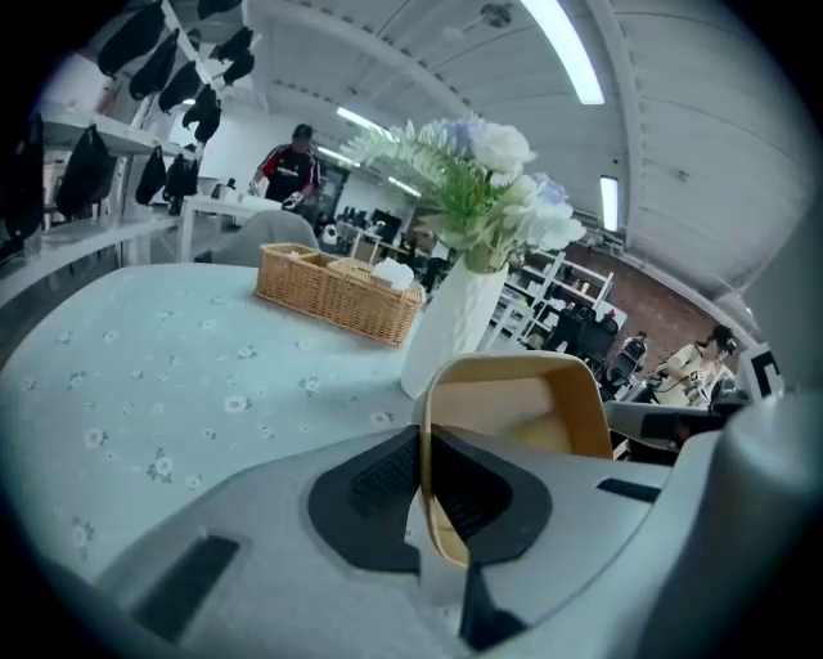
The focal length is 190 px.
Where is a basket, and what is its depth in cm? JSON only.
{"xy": [338, 291], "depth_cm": 30.4}
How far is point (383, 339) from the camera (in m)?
0.346
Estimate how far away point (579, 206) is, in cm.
242.4
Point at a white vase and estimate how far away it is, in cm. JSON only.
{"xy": [453, 326], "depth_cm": 20.6}
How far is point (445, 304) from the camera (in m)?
0.205
